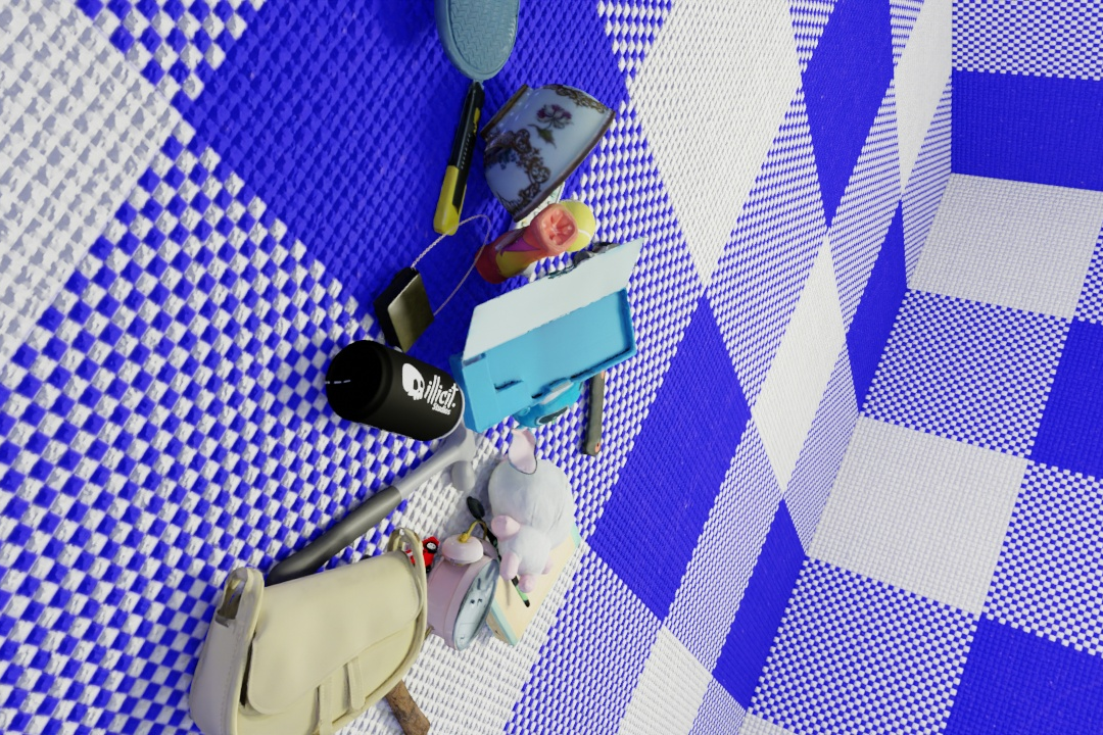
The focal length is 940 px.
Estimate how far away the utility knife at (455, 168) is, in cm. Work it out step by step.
Edge pixels: (475, 82), (443, 235)
Real span parallel to the image plane ≈ 16.5 cm
Span in pixels = √((475 − 443)² + (235 − 82)²) = 156 px
Distance = focal length × real span ÷ span in pixels = 940 × 16.5 ÷ 156 = 99.4 cm
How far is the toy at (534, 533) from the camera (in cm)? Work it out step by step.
Edge pixels: (538, 459), (538, 576)
Real span parallel to the image plane ≈ 14.9 cm
Span in pixels = 576 − 459 = 117 px
Distance = focal length × real span ÷ span in pixels = 940 × 14.9 ÷ 117 = 119.7 cm
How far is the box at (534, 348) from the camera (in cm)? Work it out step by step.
Edge pixels: (641, 239), (469, 429)
Real span parallel to the image plane ≈ 28.6 cm
Span in pixels = √((641 − 469)² + (429 − 239)²) = 256 px
Distance = focal length × real span ÷ span in pixels = 940 × 28.6 ÷ 256 = 105.0 cm
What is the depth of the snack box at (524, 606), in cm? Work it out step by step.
Edge pixels: (575, 526), (500, 640)
Real span parallel to the image plane ≈ 19.0 cm
Span in pixels = √((575 − 500)² + (640 − 526)²) = 136 px
Distance = focal length × real span ÷ span in pixels = 940 × 19.0 ÷ 136 = 131.3 cm
